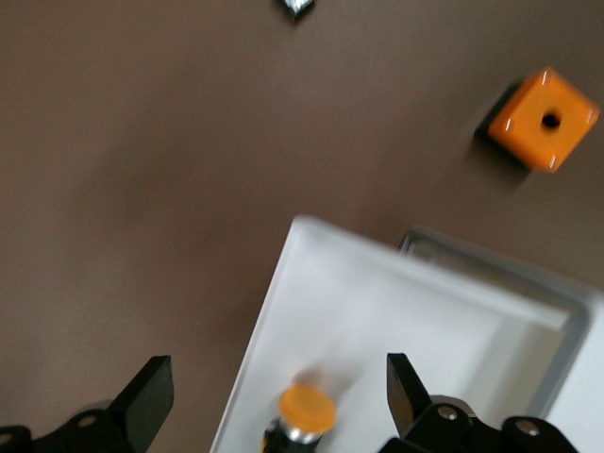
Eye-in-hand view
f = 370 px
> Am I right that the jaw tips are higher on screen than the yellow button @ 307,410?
Yes.
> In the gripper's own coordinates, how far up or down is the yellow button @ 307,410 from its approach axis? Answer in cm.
In the tool frame, the vertical correction needed to align with the yellow button @ 307,410 is 6.6 cm down.
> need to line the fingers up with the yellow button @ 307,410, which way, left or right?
Easy: right.
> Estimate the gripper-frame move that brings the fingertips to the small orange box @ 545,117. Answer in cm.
It's 27.6 cm right, 15.2 cm up and 24.5 cm forward in the gripper's frame.
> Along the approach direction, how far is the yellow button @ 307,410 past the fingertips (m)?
The yellow button @ 307,410: 0.065 m.
